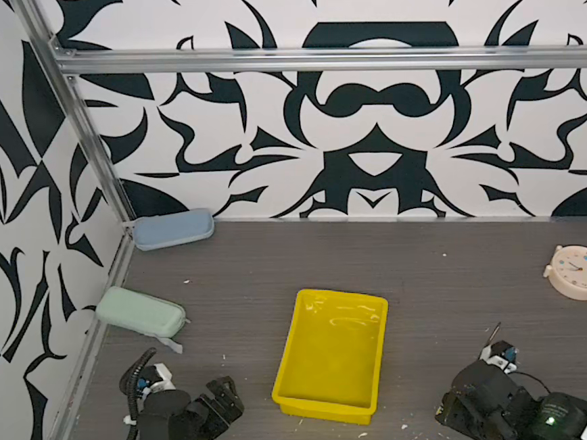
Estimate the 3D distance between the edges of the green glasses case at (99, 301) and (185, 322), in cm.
18.8
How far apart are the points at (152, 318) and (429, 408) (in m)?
0.580
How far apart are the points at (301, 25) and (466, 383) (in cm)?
69.1
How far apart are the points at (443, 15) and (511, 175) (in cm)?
41.8
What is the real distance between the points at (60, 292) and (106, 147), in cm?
33.4
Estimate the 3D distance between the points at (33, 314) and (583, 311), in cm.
107.0
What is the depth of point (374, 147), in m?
1.123
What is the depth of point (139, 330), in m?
1.018
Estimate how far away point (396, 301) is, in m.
1.088
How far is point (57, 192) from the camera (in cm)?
100.0
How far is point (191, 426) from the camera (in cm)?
65.6
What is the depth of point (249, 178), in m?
1.193
